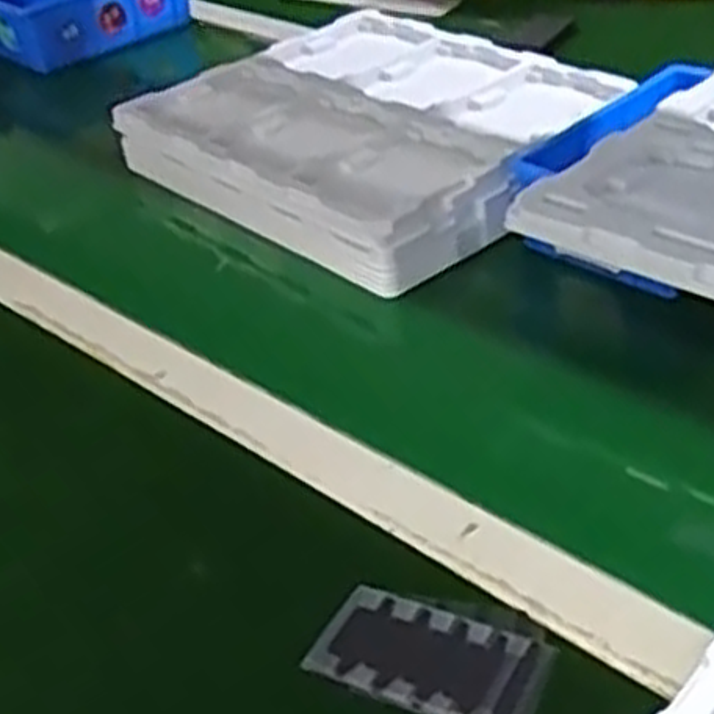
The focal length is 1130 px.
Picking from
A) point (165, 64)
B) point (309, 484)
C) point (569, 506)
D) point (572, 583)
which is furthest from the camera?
point (165, 64)

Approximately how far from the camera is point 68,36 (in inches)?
49.24

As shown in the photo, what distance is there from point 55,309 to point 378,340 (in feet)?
0.741

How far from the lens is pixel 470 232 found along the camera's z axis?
760 millimetres

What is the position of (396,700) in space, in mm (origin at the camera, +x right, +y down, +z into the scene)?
(17, 143, 459)

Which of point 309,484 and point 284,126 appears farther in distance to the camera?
point 284,126

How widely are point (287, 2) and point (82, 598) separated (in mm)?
970

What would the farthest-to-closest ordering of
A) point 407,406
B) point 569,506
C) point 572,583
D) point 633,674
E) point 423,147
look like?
point 423,147 → point 407,406 → point 569,506 → point 572,583 → point 633,674

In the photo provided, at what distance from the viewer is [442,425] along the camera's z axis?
73.8cm

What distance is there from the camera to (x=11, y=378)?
2.218ft

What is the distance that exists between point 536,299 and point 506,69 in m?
0.243

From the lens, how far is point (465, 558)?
0.522 metres

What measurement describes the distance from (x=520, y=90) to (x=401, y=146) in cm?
13.0

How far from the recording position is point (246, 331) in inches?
31.51

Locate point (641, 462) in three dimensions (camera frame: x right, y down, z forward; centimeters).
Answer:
(17.2, 6.4, 67.4)

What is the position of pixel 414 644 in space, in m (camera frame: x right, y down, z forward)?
(0.025, 0.124, 0.480)

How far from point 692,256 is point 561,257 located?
0.148m

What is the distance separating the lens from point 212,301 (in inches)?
31.98

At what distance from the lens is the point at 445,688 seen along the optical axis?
18.04 inches

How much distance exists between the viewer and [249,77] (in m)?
0.993

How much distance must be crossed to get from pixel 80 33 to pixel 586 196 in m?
0.770

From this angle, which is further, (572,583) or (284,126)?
(284,126)

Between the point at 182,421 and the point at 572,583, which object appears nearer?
the point at 572,583
